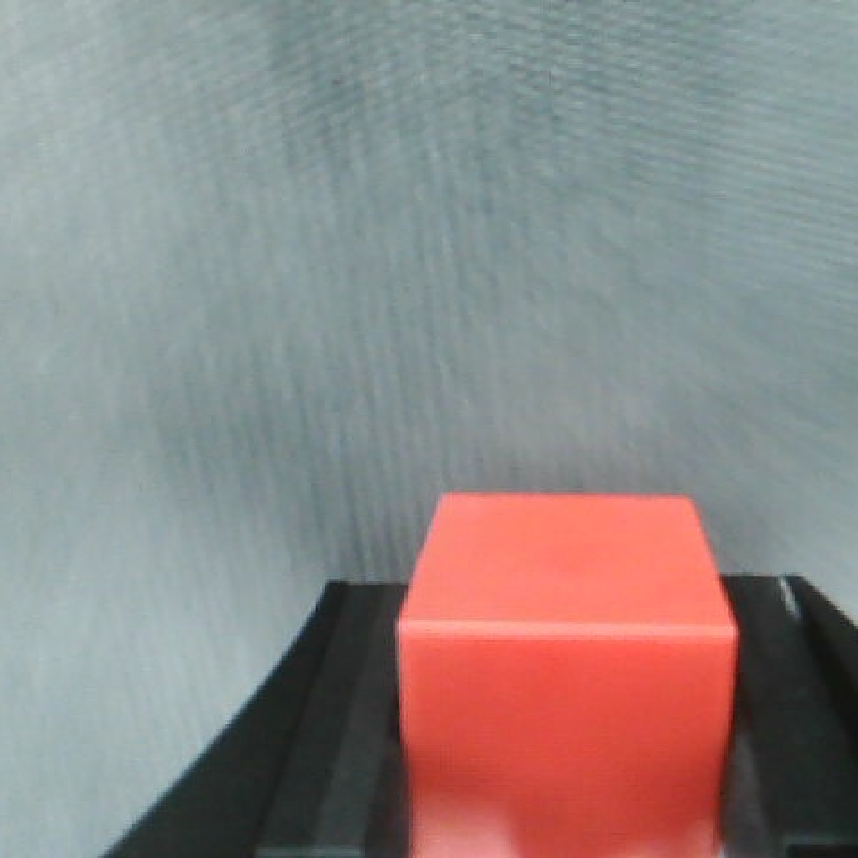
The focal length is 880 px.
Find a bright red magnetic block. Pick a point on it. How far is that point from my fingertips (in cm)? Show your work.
Where the fingertips would meet: pixel (554, 620), depth ~ 12.0 cm
Bright red magnetic block: pixel (567, 630), depth ~ 8.7 cm
Forward = object depth - fingertip depth = 8.7 - 12.0 = -3.3 cm
Right of the fingertips ~ 0.1 cm
Down from the fingertips ~ -0.8 cm
Total distance = sqrt(forward**2 + right**2 + down**2) = sqrt((-3.3)**2 + 0.1**2 + (-0.8)**2) = 3.4 cm
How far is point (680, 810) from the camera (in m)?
0.09
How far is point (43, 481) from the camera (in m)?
0.14
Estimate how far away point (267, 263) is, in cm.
12.8
